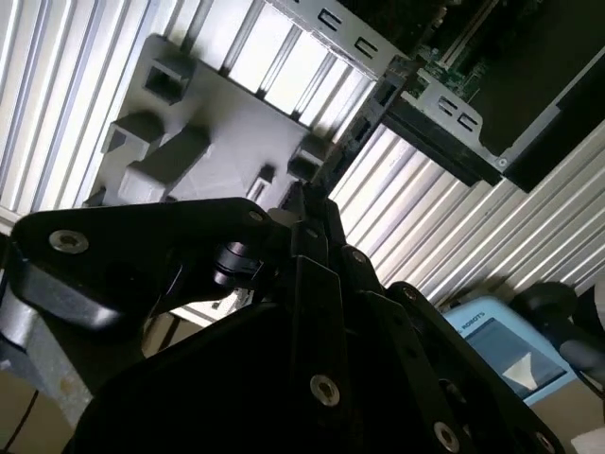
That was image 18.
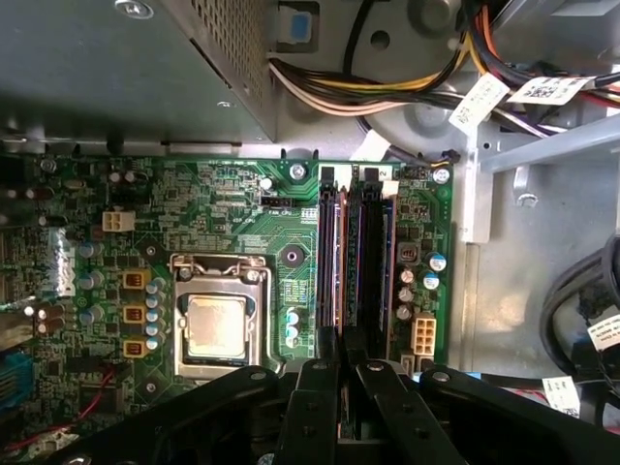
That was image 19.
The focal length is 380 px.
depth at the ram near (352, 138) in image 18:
15.4 centimeters.
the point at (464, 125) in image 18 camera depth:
20.3 centimeters.
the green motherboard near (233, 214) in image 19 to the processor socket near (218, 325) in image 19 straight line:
5.8 centimeters.
